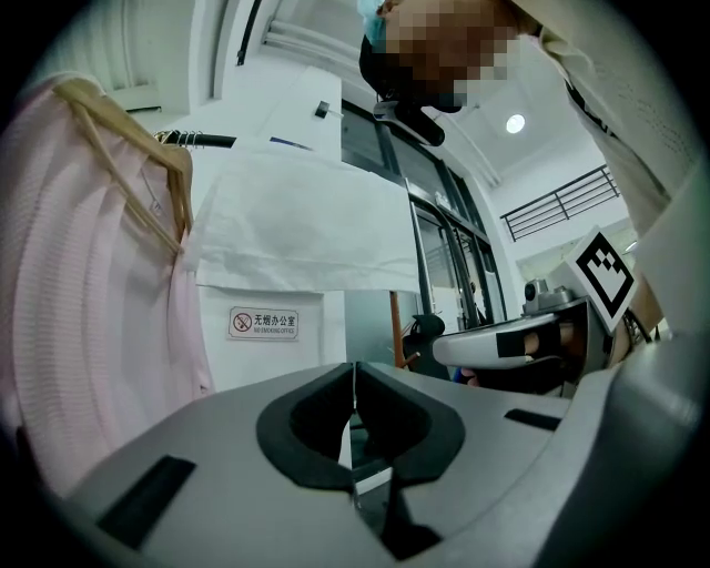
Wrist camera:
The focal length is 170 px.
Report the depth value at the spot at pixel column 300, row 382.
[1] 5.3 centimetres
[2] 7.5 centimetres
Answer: 2
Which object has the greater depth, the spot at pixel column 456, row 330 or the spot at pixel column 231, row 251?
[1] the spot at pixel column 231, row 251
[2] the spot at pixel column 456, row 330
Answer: 2
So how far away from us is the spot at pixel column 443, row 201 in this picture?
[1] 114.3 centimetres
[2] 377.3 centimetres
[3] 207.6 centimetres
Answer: 3
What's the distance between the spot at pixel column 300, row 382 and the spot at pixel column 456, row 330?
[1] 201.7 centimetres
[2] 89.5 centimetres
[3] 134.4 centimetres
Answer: 1
